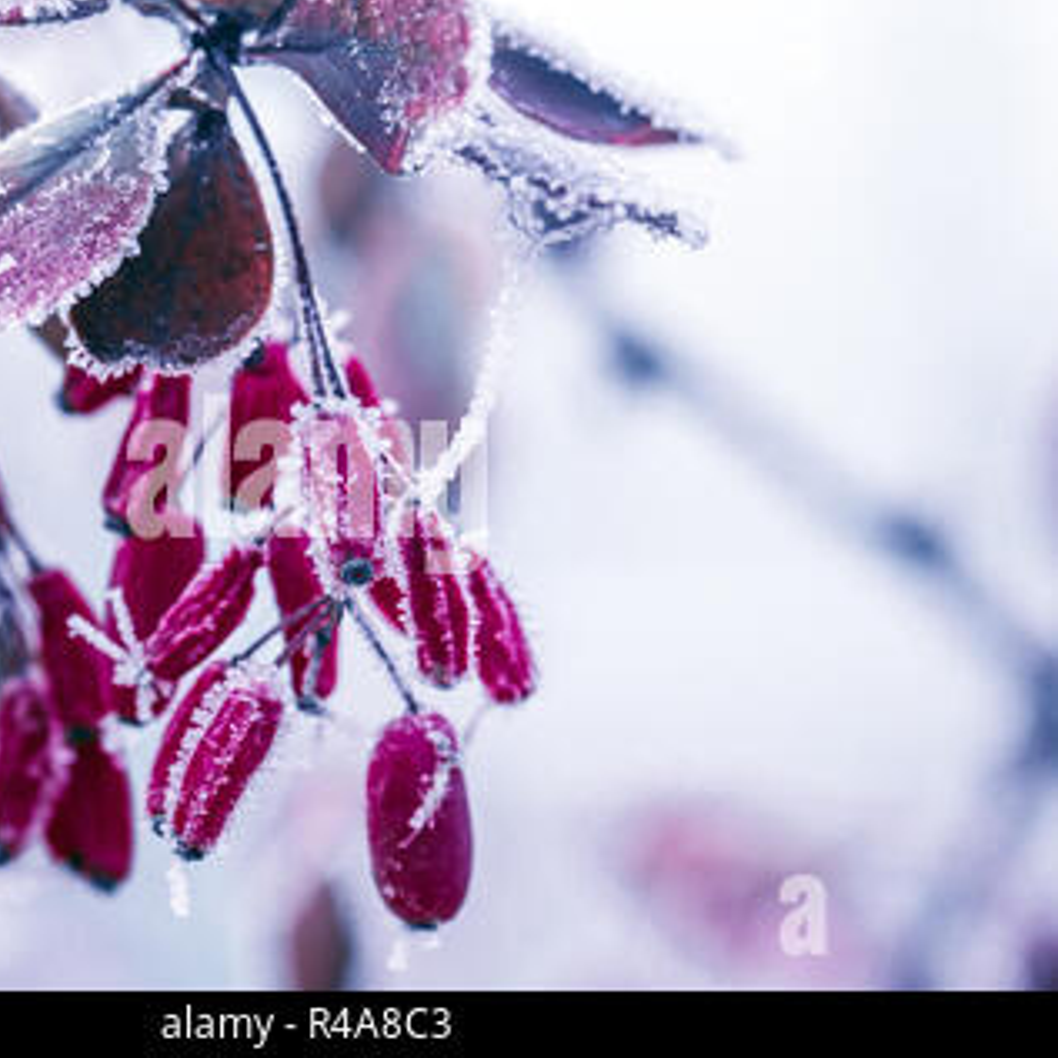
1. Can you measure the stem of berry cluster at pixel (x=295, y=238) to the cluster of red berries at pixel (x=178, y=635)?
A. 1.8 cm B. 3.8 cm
A. 1.8 cm
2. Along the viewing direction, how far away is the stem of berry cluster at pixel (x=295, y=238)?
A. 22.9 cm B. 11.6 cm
B. 11.6 cm
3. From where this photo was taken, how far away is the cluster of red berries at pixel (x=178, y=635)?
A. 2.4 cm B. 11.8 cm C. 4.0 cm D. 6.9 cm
B. 11.8 cm
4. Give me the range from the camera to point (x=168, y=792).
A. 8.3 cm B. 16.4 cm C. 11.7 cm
C. 11.7 cm
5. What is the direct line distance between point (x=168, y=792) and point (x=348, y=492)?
1.5 cm.
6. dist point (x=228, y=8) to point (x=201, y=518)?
2.5 cm.
